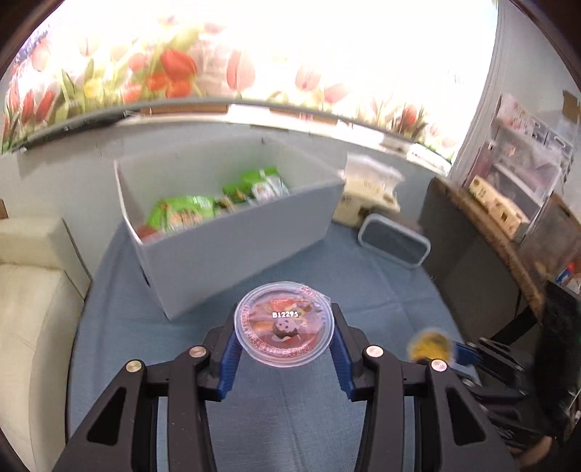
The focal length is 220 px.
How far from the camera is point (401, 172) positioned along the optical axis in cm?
59.4

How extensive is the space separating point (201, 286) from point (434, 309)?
1.218 feet

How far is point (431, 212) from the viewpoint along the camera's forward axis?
0.736 meters

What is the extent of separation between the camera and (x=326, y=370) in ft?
0.735

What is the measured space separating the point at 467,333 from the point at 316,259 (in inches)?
51.54

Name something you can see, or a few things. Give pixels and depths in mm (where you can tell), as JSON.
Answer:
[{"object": "white sofa", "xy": [33, 309]}, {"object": "grey box", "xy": [232, 240], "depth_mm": 224}, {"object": "dark cabinet", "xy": [472, 261], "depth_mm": 977}, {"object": "red jelly cup", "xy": [284, 325], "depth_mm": 101}, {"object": "blue tablecloth", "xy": [291, 418], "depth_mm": 178}]

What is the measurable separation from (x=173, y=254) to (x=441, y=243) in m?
1.117

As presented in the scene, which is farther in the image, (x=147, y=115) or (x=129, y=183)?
(x=147, y=115)

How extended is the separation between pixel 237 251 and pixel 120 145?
455 millimetres

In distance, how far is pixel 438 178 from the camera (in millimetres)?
596

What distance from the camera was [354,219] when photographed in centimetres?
42.6

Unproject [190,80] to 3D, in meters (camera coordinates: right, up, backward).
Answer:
(-0.191, 0.340, -0.316)

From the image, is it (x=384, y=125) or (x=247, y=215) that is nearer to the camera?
(x=247, y=215)

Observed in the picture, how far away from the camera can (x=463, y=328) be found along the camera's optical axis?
99.6 cm

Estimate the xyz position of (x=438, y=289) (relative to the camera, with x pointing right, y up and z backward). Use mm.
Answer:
(1024, -258, -1245)

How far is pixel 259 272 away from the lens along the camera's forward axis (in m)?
0.308

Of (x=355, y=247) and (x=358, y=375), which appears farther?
(x=355, y=247)

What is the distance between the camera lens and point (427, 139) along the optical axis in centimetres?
55.5
